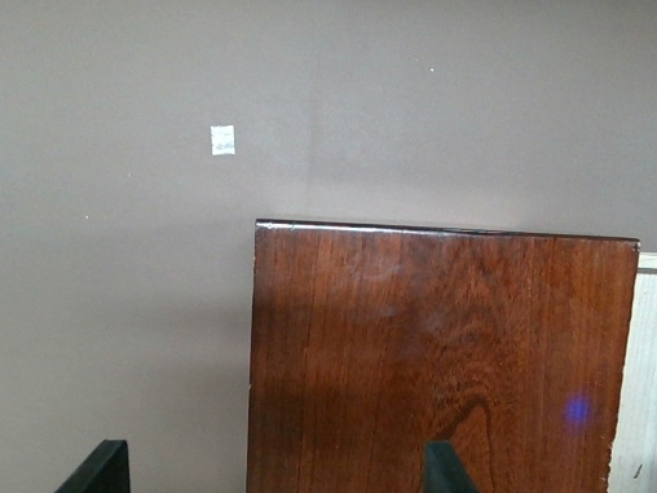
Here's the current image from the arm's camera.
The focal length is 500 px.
Of point column 448, row 269 and point column 365, row 104, the one in front from the camera's view is point column 448, row 269.
Along the camera's viewing axis, point column 502, row 61 is 21.1 inches out.
The Euclidean distance from point column 212, row 290 to point column 596, row 120 measures 17.6 inches.
Relative to the camera, point column 549, row 439 sits at a depth of 13.6 inches.
From where the picture was taken, point column 539, row 9 is about 21.1 inches away.
In camera coordinates, point column 212, row 290 has a depth of 21.2 inches.
